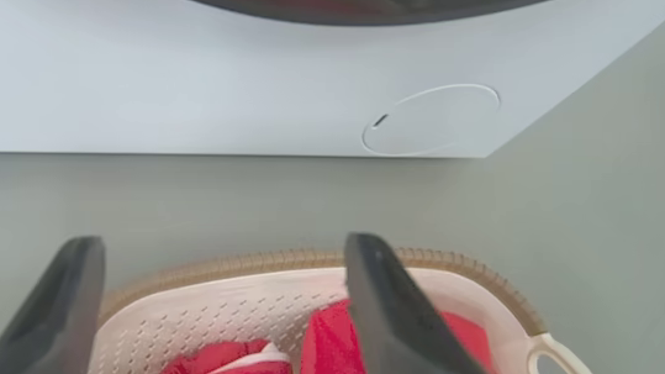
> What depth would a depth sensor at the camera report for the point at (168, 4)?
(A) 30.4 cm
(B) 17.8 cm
(A) 30.4 cm
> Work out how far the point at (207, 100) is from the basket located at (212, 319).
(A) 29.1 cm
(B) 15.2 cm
(B) 15.2 cm
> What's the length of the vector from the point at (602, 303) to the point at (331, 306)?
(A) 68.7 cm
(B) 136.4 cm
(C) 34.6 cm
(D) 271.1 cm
(C) 34.6 cm
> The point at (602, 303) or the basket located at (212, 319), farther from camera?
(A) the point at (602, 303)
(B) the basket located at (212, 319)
(A) the point at (602, 303)
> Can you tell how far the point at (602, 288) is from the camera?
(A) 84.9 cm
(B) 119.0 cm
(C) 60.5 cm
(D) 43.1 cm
(C) 60.5 cm
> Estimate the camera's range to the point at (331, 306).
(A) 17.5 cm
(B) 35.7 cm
(B) 35.7 cm
